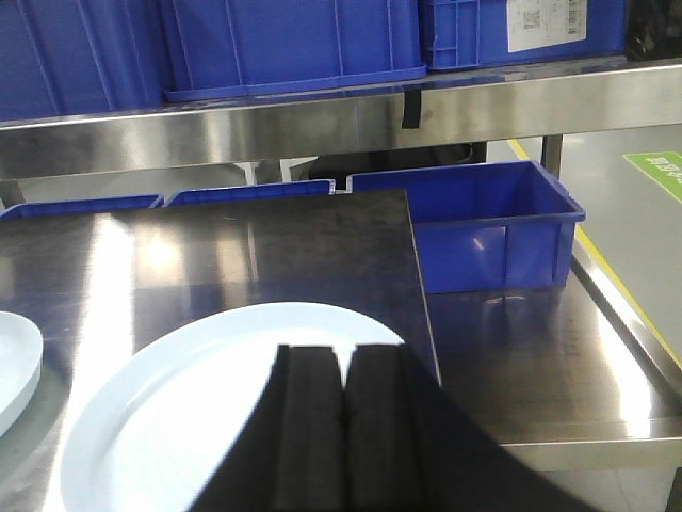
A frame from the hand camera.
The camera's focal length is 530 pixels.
**Question:** Point to a rail, then give the depth in cm. It may not be in the frame, in which case answer "none".
**Answer:** <321, 122>, 55.1 cm

